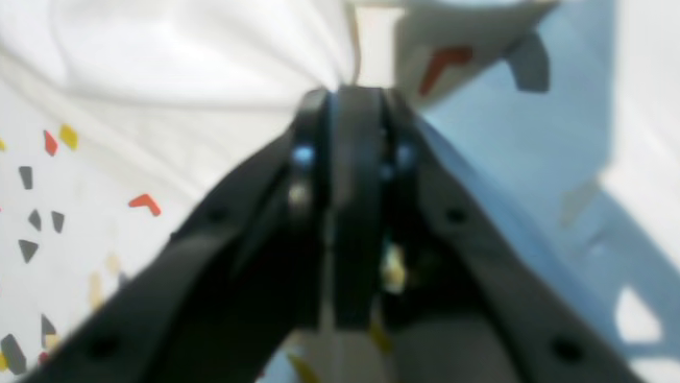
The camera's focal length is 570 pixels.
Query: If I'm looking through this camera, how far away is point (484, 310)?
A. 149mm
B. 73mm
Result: B.
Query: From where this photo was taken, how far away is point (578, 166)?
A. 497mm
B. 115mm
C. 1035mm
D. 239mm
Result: B.
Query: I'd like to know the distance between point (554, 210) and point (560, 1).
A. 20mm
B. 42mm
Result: B.
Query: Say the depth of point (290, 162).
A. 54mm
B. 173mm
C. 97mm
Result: C.
